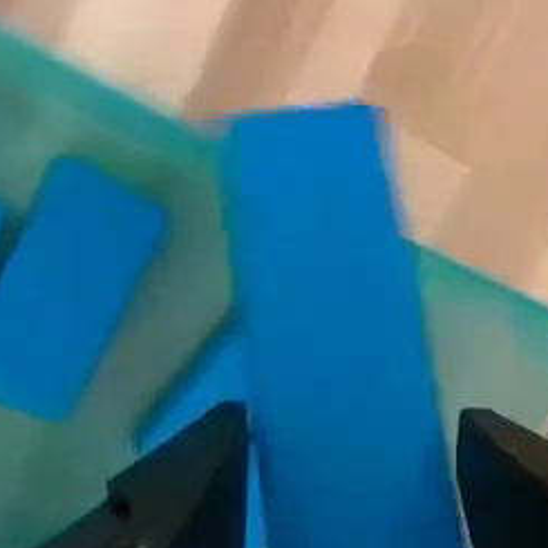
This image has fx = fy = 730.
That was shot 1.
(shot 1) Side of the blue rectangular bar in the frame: left.
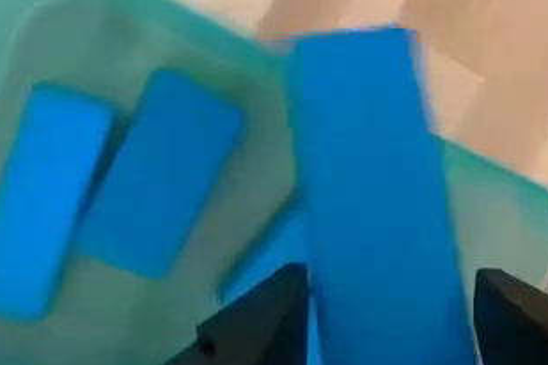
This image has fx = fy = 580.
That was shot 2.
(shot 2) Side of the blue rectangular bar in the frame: left.
